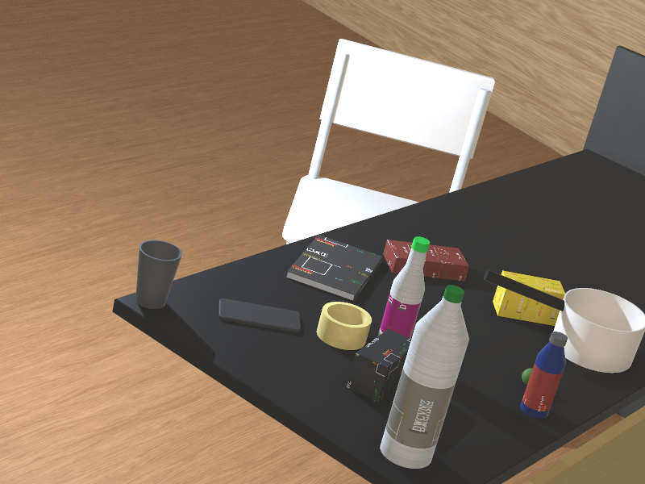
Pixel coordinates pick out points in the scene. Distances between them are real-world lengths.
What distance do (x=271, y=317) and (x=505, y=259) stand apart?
716 millimetres

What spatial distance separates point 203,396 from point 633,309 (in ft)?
4.075

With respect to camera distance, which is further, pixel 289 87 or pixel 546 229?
pixel 289 87

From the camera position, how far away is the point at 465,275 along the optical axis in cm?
307.2

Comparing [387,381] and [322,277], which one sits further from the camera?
[322,277]

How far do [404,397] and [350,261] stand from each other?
68.8cm

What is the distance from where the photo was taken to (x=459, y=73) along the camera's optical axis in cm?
380.8

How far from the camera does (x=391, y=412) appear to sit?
2.387m

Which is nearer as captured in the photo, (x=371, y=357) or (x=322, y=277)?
(x=371, y=357)

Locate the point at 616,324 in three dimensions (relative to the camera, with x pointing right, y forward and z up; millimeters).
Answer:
(595, 2968, -167)

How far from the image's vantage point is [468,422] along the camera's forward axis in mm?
2562

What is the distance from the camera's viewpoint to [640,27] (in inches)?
221.81

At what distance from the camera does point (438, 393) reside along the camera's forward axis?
232.9cm

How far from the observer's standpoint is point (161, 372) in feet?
12.405

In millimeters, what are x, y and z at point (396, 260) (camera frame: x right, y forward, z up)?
(152, 3021, -37)

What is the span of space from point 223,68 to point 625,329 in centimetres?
333.9

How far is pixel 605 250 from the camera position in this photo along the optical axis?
134.11 inches

